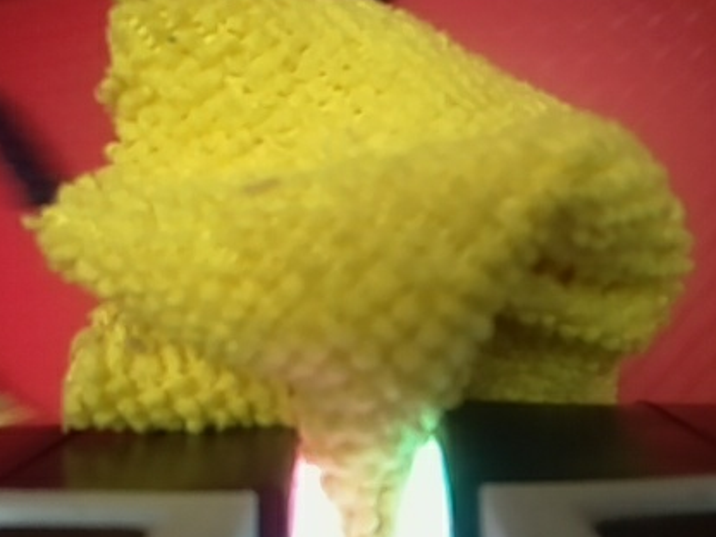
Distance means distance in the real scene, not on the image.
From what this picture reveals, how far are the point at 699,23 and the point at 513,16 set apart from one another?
0.200ft

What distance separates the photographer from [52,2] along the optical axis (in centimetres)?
20.6

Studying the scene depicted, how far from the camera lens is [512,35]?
0.185 m

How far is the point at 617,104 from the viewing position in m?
0.182

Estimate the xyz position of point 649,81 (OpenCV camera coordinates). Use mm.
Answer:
(95, -61, 181)

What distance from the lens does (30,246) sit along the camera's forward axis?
8.13 inches

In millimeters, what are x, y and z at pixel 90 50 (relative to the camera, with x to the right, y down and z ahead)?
(-100, -81, 204)

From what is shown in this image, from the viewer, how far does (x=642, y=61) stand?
0.594ft

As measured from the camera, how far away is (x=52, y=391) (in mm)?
206

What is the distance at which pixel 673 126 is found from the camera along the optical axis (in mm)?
179

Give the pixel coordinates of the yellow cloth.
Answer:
(355, 226)

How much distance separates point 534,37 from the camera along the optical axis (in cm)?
18.5
